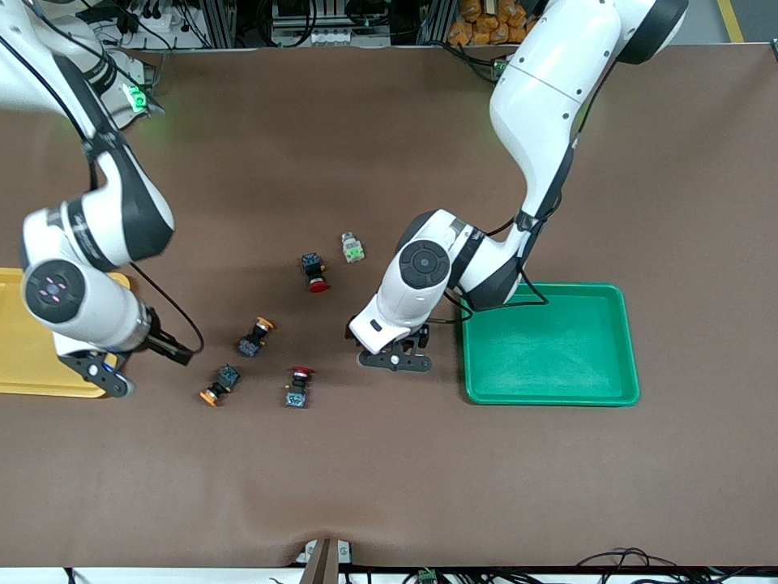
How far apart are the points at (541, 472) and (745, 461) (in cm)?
38.5
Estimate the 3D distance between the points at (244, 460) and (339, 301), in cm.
37.3
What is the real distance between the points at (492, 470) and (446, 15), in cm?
176.4
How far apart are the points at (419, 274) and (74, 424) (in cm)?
76.3
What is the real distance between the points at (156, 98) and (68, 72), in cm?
75.5
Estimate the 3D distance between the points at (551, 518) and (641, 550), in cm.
16.0
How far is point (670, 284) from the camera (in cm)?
112.3
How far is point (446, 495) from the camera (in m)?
0.987
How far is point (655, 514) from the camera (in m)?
0.967
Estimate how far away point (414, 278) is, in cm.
70.7
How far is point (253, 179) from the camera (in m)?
1.232
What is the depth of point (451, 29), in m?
2.101
